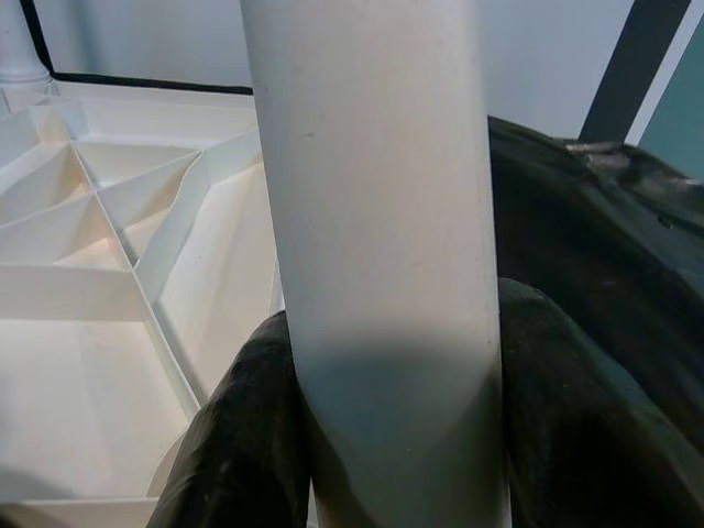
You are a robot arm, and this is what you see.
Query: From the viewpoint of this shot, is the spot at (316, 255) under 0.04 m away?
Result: no
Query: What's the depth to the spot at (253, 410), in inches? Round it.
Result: The camera is 2 in from the spot at (253, 410).
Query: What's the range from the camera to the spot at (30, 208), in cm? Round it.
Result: It's about 29 cm away.
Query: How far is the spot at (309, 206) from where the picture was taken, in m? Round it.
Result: That's 0.06 m.
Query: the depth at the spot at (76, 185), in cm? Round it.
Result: The depth is 33 cm.
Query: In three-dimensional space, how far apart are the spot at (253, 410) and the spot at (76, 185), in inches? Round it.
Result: Close to 13 in.
